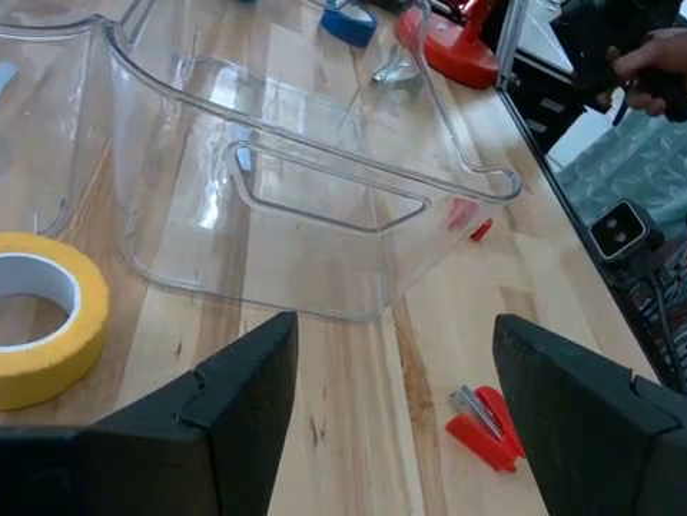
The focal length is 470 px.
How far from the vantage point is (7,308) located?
192 millimetres

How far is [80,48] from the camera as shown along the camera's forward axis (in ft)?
1.147

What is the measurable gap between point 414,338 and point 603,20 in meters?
0.378

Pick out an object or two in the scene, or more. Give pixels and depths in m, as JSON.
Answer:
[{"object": "yellow tape roll", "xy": [2, 310], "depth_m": 0.191}]

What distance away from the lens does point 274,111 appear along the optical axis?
0.406 metres

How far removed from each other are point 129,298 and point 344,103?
315mm

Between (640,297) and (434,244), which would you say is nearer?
(434,244)

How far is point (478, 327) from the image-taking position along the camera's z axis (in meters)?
0.323

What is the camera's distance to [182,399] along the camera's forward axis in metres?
0.066

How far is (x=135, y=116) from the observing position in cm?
16.7

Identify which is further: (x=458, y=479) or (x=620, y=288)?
(x=620, y=288)

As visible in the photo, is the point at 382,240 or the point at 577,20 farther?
the point at 577,20

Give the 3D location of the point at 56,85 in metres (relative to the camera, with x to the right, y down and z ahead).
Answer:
(-0.189, -0.114, 0.310)

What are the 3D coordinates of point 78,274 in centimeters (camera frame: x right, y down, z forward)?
(-10.8, 0.7, 19.1)

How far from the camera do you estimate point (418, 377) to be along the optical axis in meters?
0.260

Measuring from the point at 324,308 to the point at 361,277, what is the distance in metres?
0.035

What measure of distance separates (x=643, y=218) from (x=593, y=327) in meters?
0.148

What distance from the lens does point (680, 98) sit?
1.411 feet
